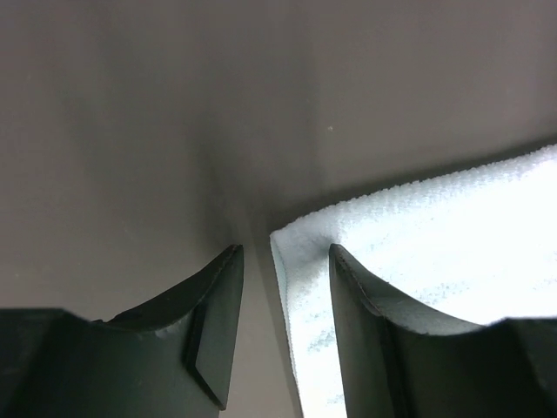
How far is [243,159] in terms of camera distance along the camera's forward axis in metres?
0.14

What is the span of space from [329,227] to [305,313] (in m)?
0.05

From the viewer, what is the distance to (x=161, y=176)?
0.426 feet

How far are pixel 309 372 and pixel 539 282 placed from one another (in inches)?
5.92

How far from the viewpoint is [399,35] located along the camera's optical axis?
0.13 metres

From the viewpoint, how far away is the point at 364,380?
82 mm

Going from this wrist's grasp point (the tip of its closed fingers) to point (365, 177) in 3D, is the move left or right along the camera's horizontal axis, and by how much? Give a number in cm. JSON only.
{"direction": "right", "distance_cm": 3.7}

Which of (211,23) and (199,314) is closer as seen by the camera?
(199,314)

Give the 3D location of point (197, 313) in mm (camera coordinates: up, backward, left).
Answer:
(-24, -79, 20)

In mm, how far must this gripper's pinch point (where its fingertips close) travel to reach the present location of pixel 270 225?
14

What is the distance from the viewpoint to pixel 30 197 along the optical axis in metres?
0.12

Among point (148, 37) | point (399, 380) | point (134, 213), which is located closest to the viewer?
point (399, 380)

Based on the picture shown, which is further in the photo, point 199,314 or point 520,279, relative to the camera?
point 520,279

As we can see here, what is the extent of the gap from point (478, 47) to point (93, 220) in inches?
6.84

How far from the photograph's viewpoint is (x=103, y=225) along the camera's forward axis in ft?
0.43

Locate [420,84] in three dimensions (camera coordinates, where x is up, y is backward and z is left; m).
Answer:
(0.053, -0.144, -0.059)

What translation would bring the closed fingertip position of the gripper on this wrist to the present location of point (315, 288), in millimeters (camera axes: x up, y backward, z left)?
(-20, -19, -15)

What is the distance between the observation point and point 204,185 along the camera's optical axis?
13.6 centimetres

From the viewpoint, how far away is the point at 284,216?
5.91 inches

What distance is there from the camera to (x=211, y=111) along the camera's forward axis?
0.413ft

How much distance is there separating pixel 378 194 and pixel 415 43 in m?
0.06

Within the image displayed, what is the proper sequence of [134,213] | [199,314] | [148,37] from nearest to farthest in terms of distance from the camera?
[199,314] → [148,37] → [134,213]

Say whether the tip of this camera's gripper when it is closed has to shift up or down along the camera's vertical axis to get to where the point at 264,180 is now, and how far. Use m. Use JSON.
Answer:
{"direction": "up", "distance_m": 0.031}

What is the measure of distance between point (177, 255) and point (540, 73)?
185mm

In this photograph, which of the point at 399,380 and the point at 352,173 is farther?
the point at 352,173

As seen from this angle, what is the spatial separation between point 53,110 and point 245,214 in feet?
0.26

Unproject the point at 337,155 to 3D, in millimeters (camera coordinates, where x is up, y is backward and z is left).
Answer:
(23, -146, -23)
